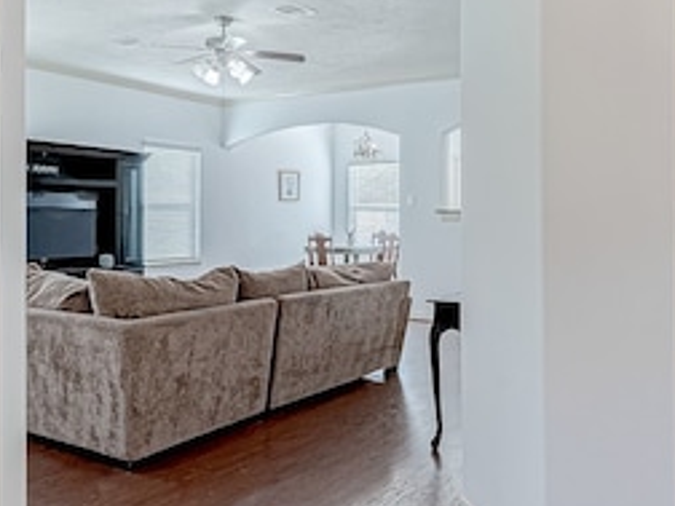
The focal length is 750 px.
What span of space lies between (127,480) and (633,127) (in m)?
2.51

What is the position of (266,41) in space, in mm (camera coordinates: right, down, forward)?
(-592, -1802, 6205)

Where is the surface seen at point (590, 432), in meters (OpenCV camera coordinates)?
(0.70, 0.48, 2.07)

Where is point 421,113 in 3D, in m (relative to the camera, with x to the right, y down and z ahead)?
(0.89, -1.47, 7.65)

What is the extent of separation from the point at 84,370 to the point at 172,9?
288 cm

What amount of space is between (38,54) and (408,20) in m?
3.38

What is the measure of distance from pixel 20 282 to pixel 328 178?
359 inches

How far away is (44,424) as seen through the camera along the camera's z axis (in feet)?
12.1

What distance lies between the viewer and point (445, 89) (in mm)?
7517

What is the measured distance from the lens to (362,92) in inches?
317

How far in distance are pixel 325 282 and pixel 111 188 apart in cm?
372

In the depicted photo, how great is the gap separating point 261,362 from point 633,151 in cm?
252

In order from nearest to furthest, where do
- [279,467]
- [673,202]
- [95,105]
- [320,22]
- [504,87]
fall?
[673,202], [504,87], [279,467], [320,22], [95,105]

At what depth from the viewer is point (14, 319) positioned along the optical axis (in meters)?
1.98

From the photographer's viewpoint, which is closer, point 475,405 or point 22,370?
point 22,370

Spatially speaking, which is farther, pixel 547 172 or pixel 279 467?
pixel 279 467

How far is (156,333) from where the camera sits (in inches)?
133

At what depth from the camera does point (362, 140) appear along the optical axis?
10845 millimetres

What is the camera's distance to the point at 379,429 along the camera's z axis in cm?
399

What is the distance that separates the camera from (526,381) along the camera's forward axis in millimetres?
2280

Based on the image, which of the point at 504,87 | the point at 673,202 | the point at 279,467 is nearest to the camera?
the point at 673,202

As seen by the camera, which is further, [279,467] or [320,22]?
[320,22]

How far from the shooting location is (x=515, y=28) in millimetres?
2262
